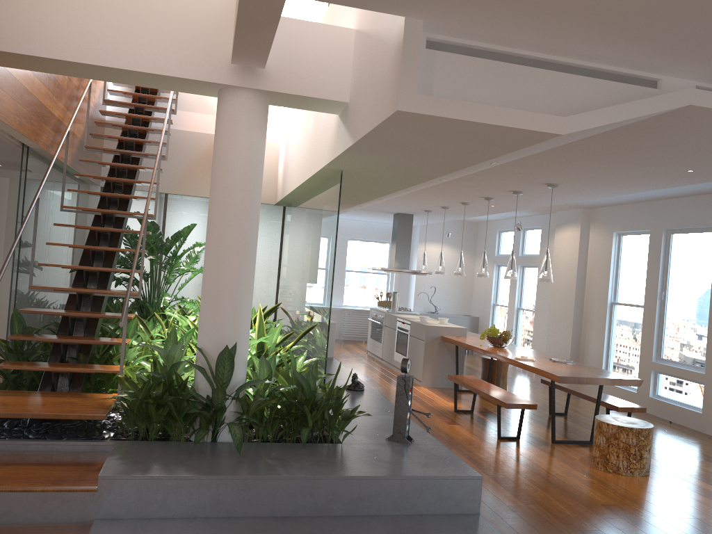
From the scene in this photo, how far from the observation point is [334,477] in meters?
3.37

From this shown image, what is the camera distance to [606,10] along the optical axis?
266 centimetres

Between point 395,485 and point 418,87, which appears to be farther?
point 395,485

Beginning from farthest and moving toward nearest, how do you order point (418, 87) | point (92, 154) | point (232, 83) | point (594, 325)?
point (594, 325)
point (92, 154)
point (232, 83)
point (418, 87)

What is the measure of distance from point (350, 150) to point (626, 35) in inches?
68.1

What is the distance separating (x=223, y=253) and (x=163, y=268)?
3.62 metres

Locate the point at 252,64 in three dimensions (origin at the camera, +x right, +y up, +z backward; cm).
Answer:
(-64, 124, -378)

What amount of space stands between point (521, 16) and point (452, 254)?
407 inches

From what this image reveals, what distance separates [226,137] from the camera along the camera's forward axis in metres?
3.85

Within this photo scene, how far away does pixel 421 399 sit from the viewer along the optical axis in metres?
7.47

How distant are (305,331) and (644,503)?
2798mm

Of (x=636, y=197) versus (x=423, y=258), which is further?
(x=423, y=258)

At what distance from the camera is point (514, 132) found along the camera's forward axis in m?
3.14

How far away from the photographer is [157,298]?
7.08m

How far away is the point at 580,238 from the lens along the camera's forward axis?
931 cm

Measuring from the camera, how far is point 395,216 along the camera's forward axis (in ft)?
34.9

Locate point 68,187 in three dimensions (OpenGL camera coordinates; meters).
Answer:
(-3.03, 0.84, -6.49)

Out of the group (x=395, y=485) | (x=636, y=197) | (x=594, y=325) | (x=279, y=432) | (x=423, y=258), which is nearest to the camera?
(x=395, y=485)

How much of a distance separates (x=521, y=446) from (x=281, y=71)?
396 centimetres

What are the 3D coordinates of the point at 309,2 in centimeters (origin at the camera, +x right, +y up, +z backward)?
(-72, 413, -962)

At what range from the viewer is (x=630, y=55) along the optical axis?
314cm

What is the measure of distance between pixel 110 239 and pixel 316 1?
596 cm

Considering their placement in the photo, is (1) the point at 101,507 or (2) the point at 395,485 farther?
(2) the point at 395,485
